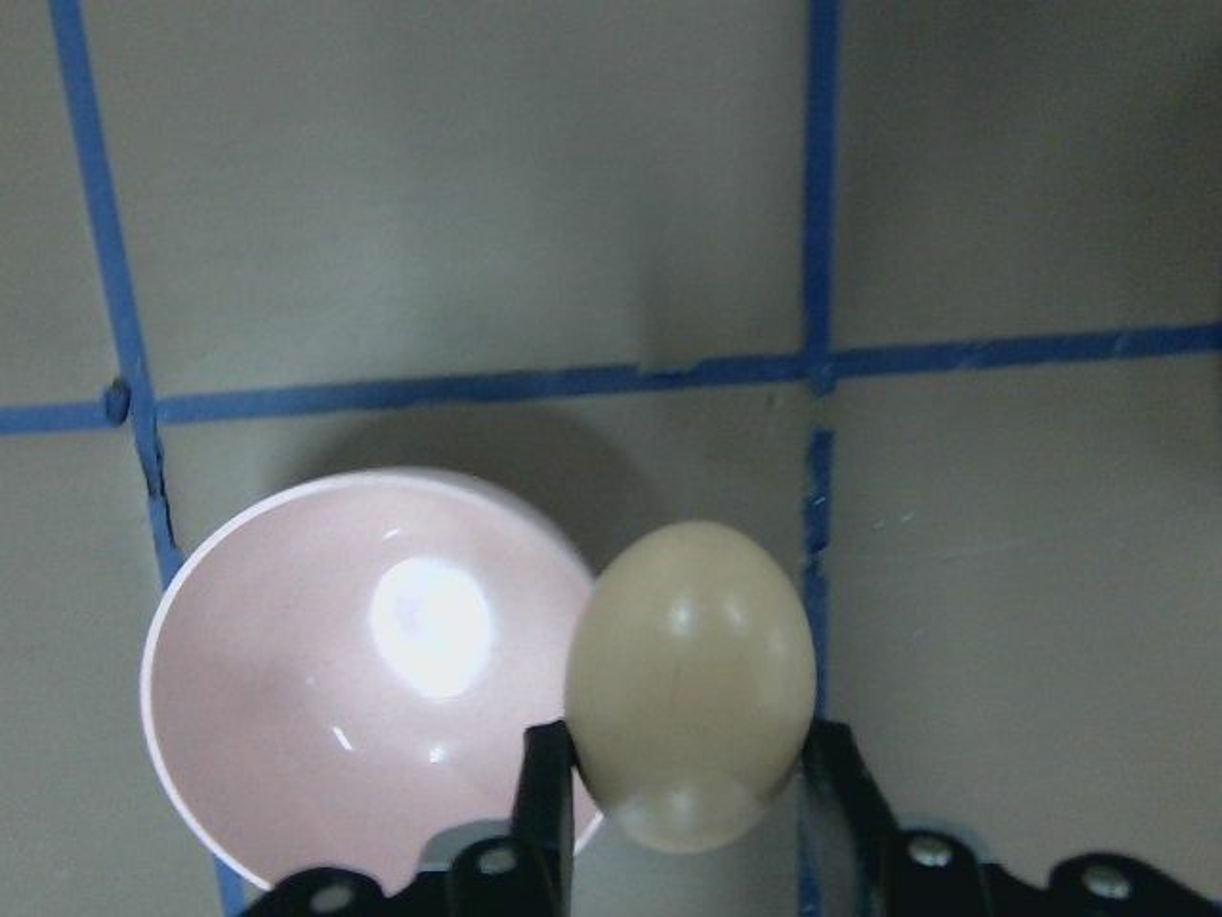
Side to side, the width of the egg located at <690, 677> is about 41 millimetres.
